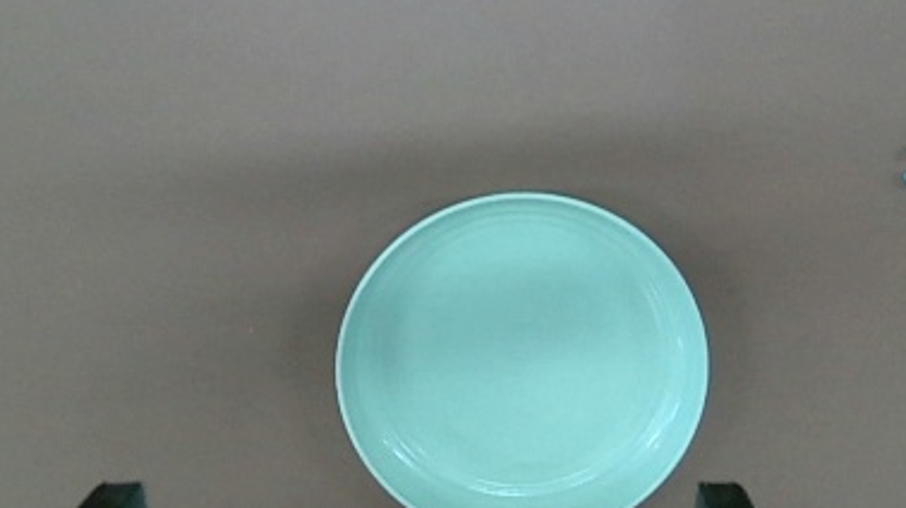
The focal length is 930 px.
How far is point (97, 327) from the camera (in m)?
0.509
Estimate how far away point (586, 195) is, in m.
0.502
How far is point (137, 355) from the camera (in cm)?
51.2
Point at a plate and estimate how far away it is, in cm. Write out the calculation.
Location: (526, 351)
Opposite edges: (336, 367), (705, 367)
Size in the image = 705 - 336 = 369 px
True size ≈ 19.5 cm
Depth = focal length * true size / size in the image = 930 * 19.5 / 369 = 49.1 cm
